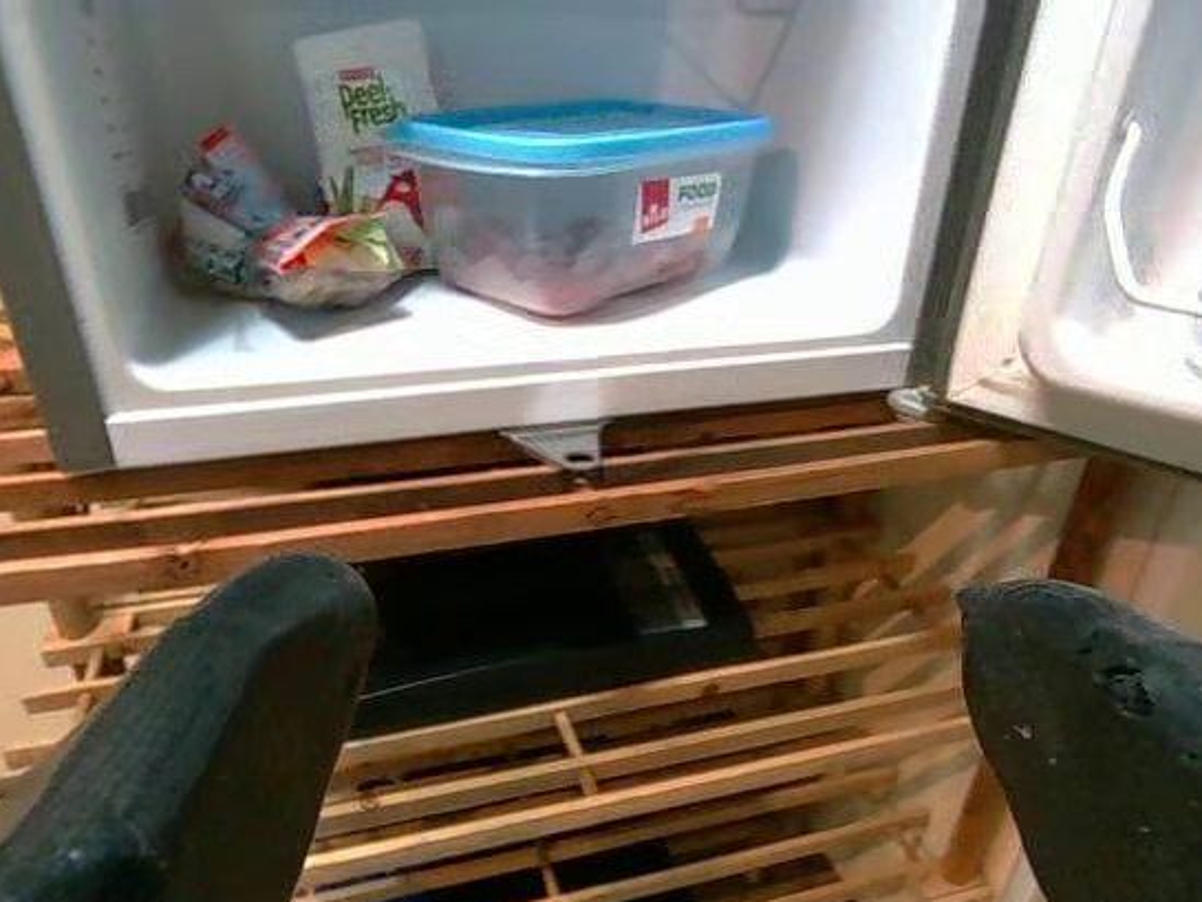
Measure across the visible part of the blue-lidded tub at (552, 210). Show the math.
Real size ≈ 17.4 cm
Edges: (427, 220), (746, 196)
Size in pixels = √((746 - 427)² + (220 - 196)²) = 320 px
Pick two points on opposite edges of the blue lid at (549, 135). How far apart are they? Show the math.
Real size ≈ 19.2 cm
Edges: (398, 147), (768, 119)
Size in pixels = √((768 - 398)² + (147 - 119)²) = 371 px
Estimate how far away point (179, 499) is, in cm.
37.6
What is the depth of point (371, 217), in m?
0.467
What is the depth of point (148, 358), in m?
0.379
